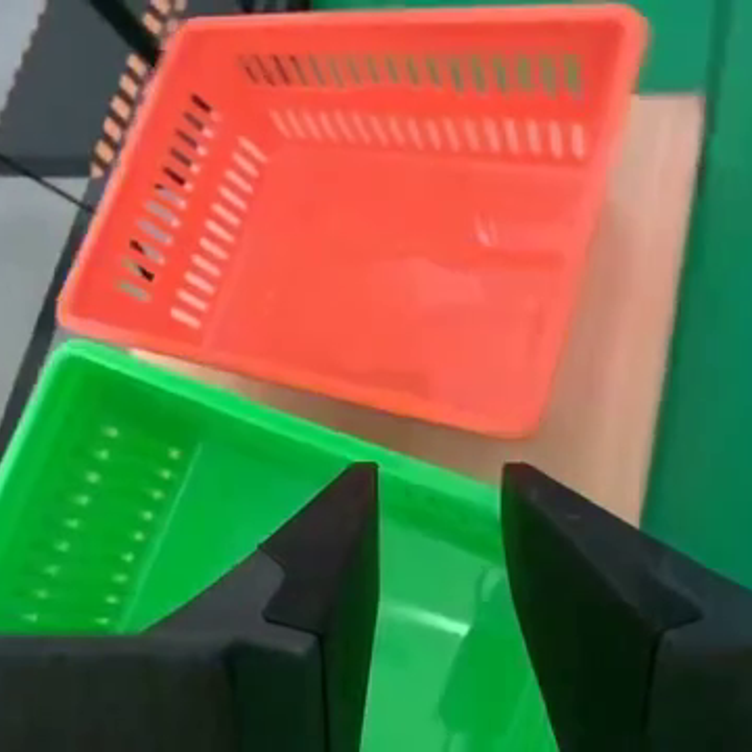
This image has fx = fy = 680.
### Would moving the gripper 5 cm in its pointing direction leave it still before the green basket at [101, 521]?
Yes.

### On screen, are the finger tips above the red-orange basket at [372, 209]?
No.

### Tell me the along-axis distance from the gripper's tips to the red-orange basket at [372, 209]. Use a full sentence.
Looking down the gripper's axis, the fingertips are behind the red-orange basket at [372, 209] by 15.0 cm.

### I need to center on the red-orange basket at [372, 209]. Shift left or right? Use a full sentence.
To reach the red-orange basket at [372, 209], the hand has to go left.

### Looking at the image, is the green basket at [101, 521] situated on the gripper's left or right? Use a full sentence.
To center on the green basket at [101, 521], the arm must translate left.

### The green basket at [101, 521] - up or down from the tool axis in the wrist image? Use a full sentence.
To point straight at the green basket at [101, 521], the robot's hand shifts in its camera picture down.

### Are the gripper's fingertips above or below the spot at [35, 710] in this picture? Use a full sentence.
In the picture, the gripper's fingertips are above the spot at [35, 710].

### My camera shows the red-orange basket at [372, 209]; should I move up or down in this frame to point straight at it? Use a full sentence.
In the camera picture, the jaws need to travel toward the red-orange basket at [372, 209] by going up.

